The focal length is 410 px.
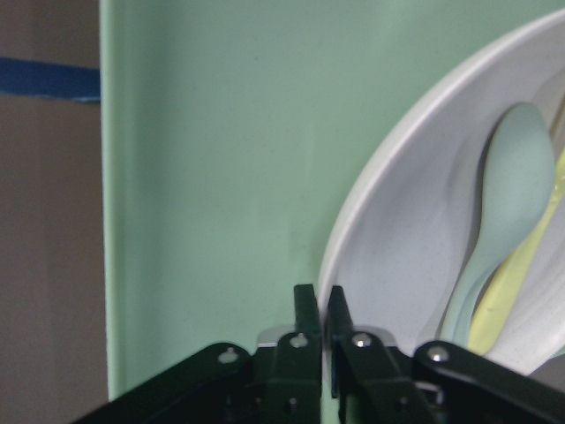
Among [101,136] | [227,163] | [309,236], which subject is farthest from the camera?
[309,236]

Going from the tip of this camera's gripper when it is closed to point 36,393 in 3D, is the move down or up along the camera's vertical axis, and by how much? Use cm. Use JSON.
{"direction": "down", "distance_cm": 3.0}

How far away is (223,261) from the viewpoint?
6.64 inches

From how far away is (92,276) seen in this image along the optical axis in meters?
0.148

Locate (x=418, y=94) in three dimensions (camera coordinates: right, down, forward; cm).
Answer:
(5.4, -4.8, 17.2)

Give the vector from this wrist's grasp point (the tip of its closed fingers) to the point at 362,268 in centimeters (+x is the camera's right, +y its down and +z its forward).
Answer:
(1.7, -1.6, 0.2)

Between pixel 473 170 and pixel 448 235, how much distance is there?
30 mm

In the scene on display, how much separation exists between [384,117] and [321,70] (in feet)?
0.112

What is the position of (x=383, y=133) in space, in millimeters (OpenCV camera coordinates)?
(40, -32, 174)

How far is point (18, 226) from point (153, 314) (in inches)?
2.26

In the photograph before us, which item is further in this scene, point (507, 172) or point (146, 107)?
point (507, 172)

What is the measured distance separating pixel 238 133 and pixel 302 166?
0.099 feet

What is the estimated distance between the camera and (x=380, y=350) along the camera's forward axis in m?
0.107

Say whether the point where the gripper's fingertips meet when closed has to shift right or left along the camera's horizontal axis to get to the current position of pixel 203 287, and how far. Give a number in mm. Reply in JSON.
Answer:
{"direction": "left", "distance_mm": 47}

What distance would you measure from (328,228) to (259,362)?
0.284 ft

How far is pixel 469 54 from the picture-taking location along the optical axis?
17.2 cm

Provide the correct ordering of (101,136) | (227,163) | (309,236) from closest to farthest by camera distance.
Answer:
(101,136), (227,163), (309,236)

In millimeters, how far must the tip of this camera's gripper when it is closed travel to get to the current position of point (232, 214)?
51

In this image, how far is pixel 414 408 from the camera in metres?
0.079

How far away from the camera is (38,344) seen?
0.147 meters

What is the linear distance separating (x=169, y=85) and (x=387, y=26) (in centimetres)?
8.8

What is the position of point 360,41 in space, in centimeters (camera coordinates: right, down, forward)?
(2.7, -6.6, 16.0)

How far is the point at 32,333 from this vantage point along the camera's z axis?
0.145m

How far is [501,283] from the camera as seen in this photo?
0.193 m

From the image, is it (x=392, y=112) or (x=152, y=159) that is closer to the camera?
(x=152, y=159)

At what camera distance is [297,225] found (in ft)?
0.578
